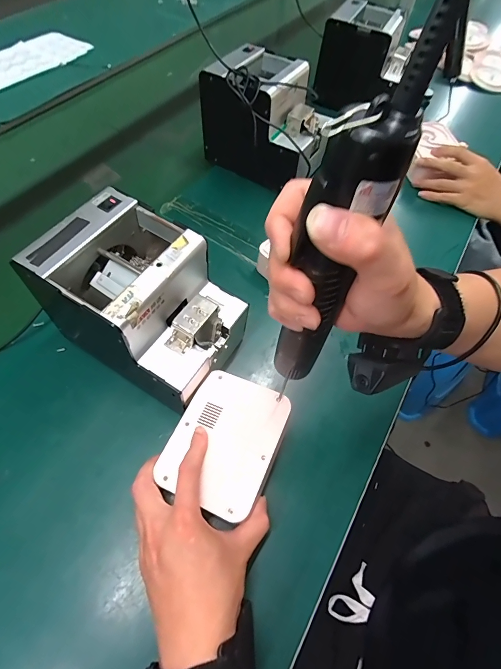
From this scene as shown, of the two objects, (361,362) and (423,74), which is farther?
(361,362)

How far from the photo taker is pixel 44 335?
1.408 ft

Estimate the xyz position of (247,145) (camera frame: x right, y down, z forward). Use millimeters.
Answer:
(-5, -293, 545)

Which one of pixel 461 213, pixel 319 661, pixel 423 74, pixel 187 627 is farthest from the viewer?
pixel 461 213

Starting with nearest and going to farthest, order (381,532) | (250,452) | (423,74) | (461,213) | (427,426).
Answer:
(423,74) < (250,452) < (381,532) < (461,213) < (427,426)

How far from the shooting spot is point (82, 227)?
0.33 metres

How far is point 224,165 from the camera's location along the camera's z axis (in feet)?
2.00

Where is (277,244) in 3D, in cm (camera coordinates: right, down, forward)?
(1.6, -5.2, 20.2)

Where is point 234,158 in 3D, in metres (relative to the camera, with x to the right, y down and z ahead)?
(-0.027, -0.292, 0.581)

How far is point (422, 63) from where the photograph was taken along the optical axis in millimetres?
132

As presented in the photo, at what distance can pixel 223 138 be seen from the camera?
22.30 inches

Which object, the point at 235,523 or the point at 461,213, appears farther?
the point at 461,213

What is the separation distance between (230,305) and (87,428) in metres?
0.21

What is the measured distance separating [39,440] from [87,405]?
0.06 metres

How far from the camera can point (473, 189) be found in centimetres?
58.4

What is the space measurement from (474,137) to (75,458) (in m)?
1.18

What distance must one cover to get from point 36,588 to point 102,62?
40.68 inches

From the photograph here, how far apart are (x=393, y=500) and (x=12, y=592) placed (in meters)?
0.42

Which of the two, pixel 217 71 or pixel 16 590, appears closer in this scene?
pixel 16 590

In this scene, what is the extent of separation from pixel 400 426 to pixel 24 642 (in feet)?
3.66

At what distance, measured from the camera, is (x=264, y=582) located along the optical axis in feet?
1.06

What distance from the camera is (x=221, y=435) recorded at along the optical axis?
1.125 feet

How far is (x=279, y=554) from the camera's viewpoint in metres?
0.35
